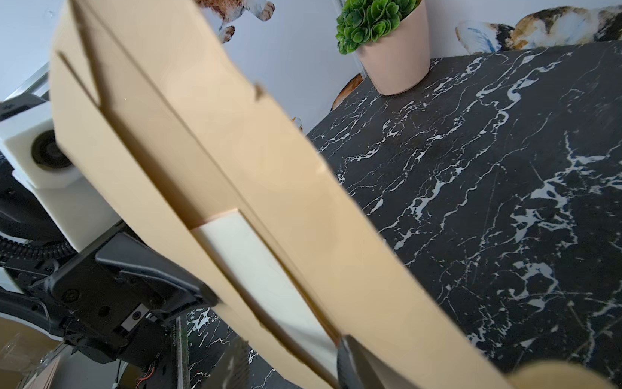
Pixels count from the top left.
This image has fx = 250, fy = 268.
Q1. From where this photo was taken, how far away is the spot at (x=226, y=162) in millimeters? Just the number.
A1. 66

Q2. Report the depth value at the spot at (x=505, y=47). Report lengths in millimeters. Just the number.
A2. 475

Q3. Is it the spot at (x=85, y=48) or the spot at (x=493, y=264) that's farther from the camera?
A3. spot at (x=493, y=264)

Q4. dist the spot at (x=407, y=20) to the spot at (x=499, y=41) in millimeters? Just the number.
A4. 174

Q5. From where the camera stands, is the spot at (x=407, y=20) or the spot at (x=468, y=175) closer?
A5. spot at (x=468, y=175)

